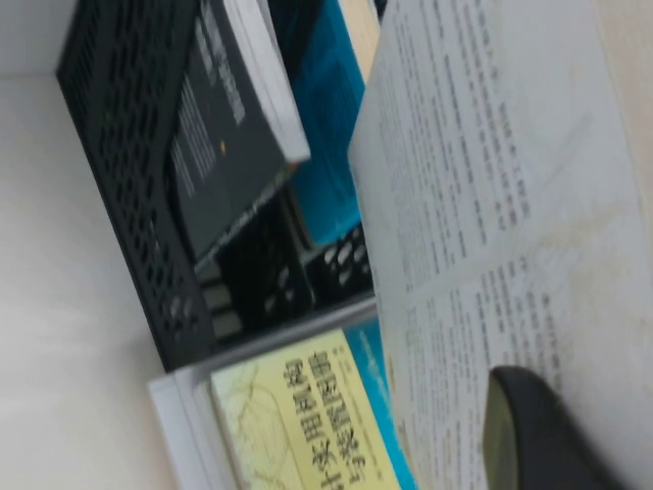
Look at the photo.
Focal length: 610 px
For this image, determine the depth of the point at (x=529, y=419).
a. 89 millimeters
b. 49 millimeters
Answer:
a
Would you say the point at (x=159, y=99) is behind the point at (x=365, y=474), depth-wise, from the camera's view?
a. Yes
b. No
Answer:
b
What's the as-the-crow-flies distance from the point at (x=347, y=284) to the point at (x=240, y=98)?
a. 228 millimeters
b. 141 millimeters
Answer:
a
